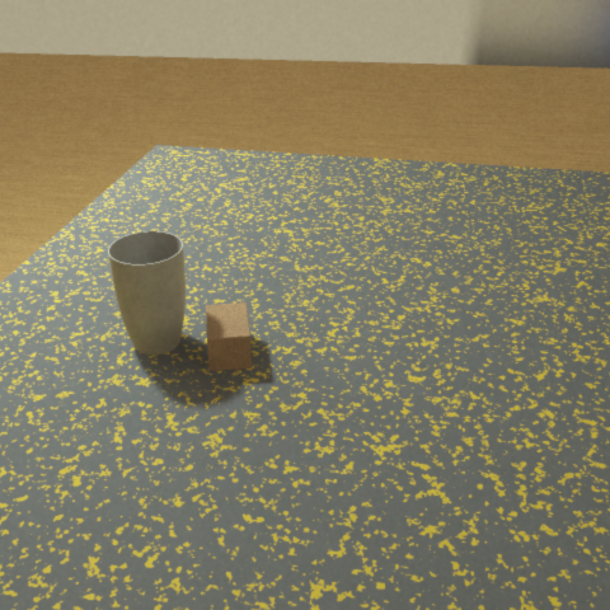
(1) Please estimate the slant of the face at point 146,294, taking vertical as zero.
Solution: roughly 2°
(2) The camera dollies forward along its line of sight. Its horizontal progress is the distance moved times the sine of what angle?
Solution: roughly 59°
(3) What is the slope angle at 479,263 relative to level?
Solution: roughly 0°
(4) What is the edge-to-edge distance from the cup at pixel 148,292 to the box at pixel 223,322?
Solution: roughly 2.5 cm
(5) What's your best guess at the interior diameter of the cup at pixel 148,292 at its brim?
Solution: roughly 8.2 cm
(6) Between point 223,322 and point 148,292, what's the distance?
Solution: roughly 9.4 cm
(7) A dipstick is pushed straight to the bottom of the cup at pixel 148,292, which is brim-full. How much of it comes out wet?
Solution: roughly 12.3 cm
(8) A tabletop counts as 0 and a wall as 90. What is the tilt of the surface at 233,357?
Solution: roughly 90°
